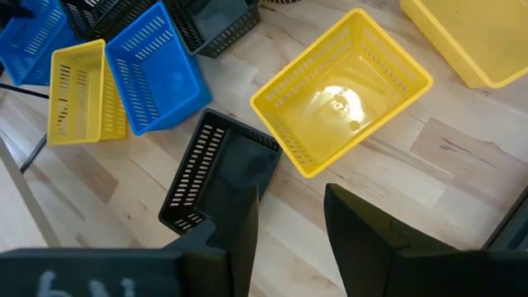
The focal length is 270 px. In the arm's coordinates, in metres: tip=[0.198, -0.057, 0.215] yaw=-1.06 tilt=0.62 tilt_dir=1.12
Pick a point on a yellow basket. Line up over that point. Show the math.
Yellow basket: pixel (355, 79)
Spot straight below the gripper: (348, 190)
Error right in the image ≈ 0.013 m
Error up in the image ≈ 0.134 m
Image right, in the arm's axes = (cos(yaw), sin(yaw)) = (cos(-1.06), sin(-1.06)) = (0.489, -0.872)
Image up, in the arm's axes = (-sin(yaw), cos(yaw)) = (0.872, 0.489)
Move = error right × image right + error up × image up = 0.013 × (0.489, -0.872) + 0.134 × (0.872, 0.489) = (0.123, 0.054) m
Target = tip + move = (0.198, -0.057) + (0.123, 0.054) = (0.321, -0.003) m
Length of the move = √(0.123² + 0.054²) = 0.134 m
Lined up before moving (within 0.02 m)? 0.134 ≥ 0.02, so no
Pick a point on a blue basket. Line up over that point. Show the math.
Blue basket: pixel (163, 91)
Spot straight below the gripper: (348, 190)
Error right in the image ≈ -0.271 m
Error up in the image ≈ 0.153 m
Image right, in the arm's axes = (cos(yaw), sin(yaw)) = (cos(-1.06), sin(-1.06)) = (0.489, -0.872)
Image up, in the arm's axes = (-sin(yaw), cos(yaw)) = (0.872, 0.489)
Move = error right × image right + error up × image up = -0.271 × (0.489, -0.872) + 0.153 × (0.872, 0.489) = (0.001, 0.311) m
Target = tip + move = (0.198, -0.057) + (0.001, 0.311) = (0.199, 0.254) m
Length of the move = √(0.001² + 0.311²) = 0.311 m
Lined up before moving (within 0.02 m)? 0.311 ≥ 0.02, so no
